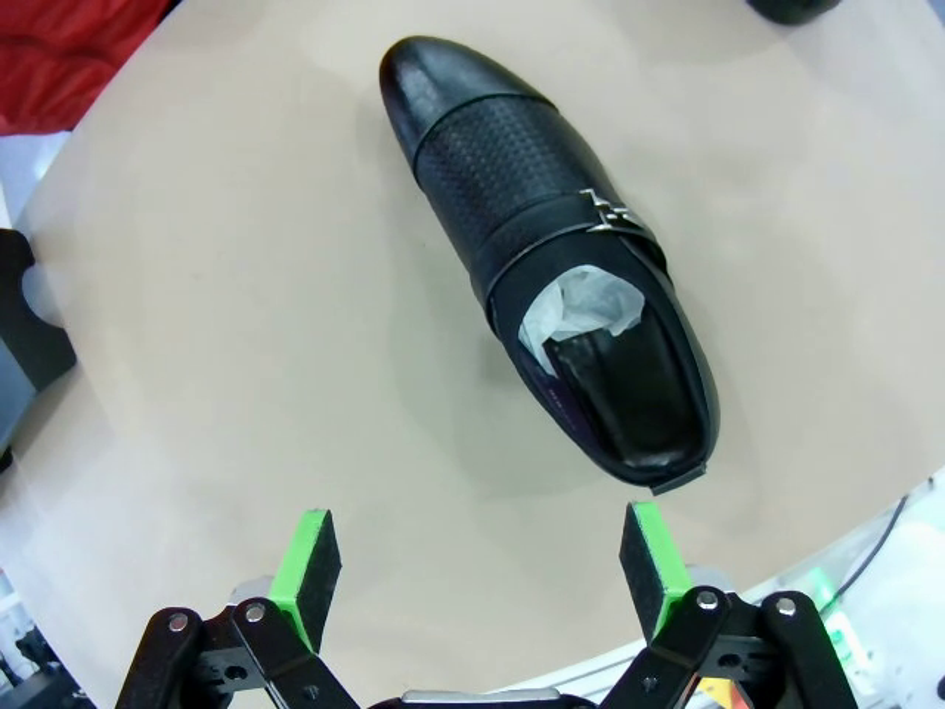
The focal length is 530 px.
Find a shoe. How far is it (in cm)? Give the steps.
Pixel: (536, 220)
Edge pixels: (476, 295), (635, 214)
Apparent size = √((635 - 476)² + (295 - 214)²) = 178 px
True size ≈ 7.8 cm
Distance from the camera = focal length × true size / apparent size = 530 × 7.8 / 178 = 23.2 cm
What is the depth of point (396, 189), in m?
0.307
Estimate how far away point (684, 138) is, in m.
0.266
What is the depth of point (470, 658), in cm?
36.1
